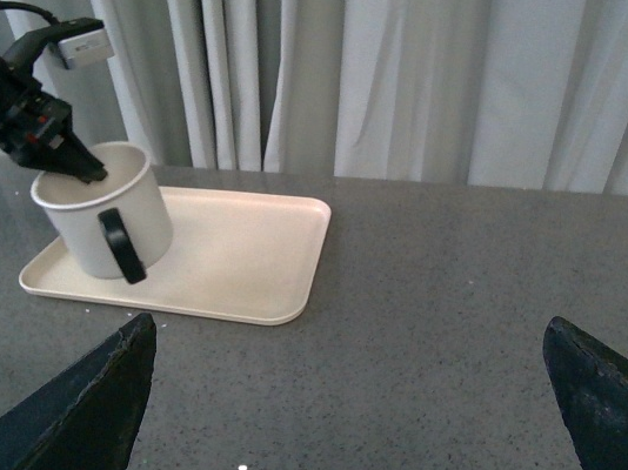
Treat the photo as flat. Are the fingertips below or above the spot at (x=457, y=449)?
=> above
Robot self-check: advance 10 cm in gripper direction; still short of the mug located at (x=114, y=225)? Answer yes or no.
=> yes
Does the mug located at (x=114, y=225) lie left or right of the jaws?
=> left
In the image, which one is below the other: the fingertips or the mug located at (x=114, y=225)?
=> the fingertips
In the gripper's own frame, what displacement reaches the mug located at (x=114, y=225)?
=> 16.6 cm to the left; 11.7 cm down; 24.5 cm forward
